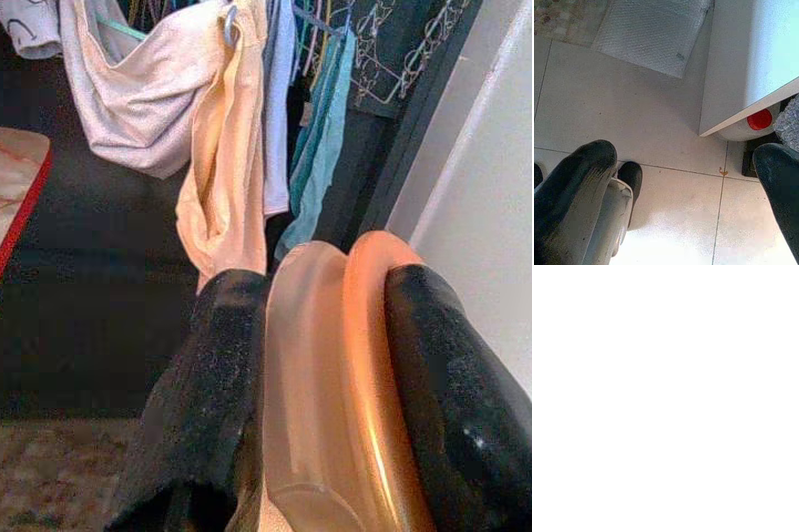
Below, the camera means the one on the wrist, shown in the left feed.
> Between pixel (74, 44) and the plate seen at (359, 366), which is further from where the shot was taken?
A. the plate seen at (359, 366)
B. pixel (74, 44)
B
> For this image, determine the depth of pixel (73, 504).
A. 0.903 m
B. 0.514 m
A
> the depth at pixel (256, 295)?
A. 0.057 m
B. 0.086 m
B
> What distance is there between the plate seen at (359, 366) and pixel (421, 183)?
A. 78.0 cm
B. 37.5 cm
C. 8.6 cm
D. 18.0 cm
A
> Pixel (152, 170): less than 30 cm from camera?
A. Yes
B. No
B
